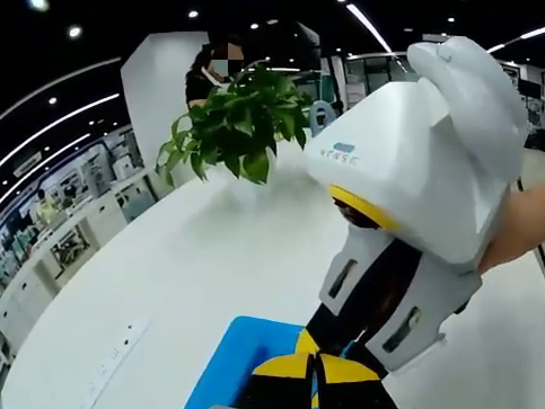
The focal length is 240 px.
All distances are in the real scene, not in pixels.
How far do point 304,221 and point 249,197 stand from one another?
0.24m

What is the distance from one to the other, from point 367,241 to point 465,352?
180 millimetres

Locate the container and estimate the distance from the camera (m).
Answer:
(231,364), 0.194 m

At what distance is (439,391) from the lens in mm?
121

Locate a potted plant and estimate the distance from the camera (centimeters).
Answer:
[244,126], 43.0 centimeters

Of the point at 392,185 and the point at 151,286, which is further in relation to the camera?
the point at 151,286

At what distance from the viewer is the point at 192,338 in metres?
0.27

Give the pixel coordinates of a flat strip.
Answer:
(108, 380)

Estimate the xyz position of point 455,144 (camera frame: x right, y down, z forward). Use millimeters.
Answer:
(54, -21, 55)

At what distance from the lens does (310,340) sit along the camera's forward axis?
0.13 meters

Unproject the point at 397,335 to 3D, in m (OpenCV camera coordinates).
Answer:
(0.060, 0.064, 0.092)

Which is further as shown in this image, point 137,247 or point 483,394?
point 137,247

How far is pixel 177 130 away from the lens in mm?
581

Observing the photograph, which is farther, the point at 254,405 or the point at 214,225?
the point at 214,225

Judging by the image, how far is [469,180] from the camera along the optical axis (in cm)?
5.6

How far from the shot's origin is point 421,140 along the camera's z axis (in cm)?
5.7

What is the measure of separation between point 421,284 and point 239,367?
0.661 ft

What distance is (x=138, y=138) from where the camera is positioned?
2891mm

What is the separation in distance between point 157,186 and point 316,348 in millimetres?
3609

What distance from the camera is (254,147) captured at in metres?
0.50
